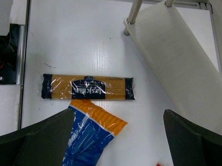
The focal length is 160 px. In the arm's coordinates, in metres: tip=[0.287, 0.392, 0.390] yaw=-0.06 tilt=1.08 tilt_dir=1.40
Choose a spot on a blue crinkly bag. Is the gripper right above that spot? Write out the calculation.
Blue crinkly bag: at (86, 145)
Going straight down, the gripper lands at: (100, 120)
Gap right in the image ≈ -0.035 m
Gap up in the image ≈ -0.069 m
Image right, in the arm's axes = (cos(yaw), sin(yaw)) = (cos(-0.06), sin(-0.06)) = (0.998, -0.060)
Image up, in the arm's axes = (-sin(yaw), cos(yaw)) = (0.060, 0.998)
Move = gap right × image right + gap up × image up = -0.035 × (0.998, -0.060) + (-0.069) × (0.060, 0.998) = (-0.039, -0.067) m
New position = tip + move = (0.287, 0.392) + (-0.039, -0.067) = (0.248, 0.325) m
Length of the move = √((-0.039)² + (-0.067)²) = 0.078 m
Lined up (within 0.02 m)? 0.078 ≥ 0.02, so no
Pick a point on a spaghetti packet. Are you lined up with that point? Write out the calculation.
Spaghetti packet: at (88, 87)
Going straight down, the gripper lands at: (100, 120)
Gap right in the image ≈ -0.038 m
Gap up in the image ≈ 0.100 m
Image right, in the arm's axes = (cos(yaw), sin(yaw)) = (cos(-0.06), sin(-0.06)) = (0.998, -0.060)
Image up, in the arm's axes = (-sin(yaw), cos(yaw)) = (0.060, 0.998)
Move = gap right × image right + gap up × image up = -0.038 × (0.998, -0.060) + 0.100 × (0.060, 0.998) = (-0.032, 0.102) m
New position = tip + move = (0.287, 0.392) + (-0.032, 0.102) = (0.255, 0.494) m
Length of the move = √((-0.032)² + 0.102²) = 0.107 m
Lined up (within 0.02 m)? 0.107 ≥ 0.02, so no
